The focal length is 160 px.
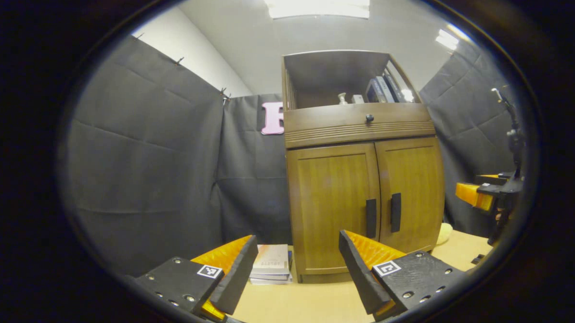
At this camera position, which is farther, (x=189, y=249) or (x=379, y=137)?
(x=189, y=249)

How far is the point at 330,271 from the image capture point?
1.428ft

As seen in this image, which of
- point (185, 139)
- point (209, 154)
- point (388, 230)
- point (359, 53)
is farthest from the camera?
point (209, 154)

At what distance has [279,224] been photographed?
0.995 meters

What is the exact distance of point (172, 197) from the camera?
0.632 meters

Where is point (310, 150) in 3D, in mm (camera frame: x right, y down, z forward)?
(76, -43, 506)

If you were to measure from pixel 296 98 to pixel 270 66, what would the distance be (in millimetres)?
1823

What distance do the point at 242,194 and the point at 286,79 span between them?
2.863 ft

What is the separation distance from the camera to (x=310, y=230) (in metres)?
0.471

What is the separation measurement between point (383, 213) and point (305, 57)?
3.110 ft

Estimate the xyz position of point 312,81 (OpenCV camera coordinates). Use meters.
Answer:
(0.160, -0.596, 0.880)

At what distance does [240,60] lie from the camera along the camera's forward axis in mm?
1938

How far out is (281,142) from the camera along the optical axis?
114.6 centimetres

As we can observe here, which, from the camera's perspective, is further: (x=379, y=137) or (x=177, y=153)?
(x=177, y=153)

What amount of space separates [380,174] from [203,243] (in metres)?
0.994

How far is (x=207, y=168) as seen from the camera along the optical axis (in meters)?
0.950

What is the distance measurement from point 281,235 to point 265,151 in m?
0.706

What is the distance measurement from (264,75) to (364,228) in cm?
285.1

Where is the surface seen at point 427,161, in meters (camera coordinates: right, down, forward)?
(0.522, 0.001, 0.397)

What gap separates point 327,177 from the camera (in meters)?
0.483

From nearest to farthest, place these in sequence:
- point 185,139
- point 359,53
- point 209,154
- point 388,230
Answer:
1. point 388,230
2. point 359,53
3. point 185,139
4. point 209,154

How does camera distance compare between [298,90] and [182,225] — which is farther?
[298,90]

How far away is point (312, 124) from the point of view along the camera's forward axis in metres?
0.524
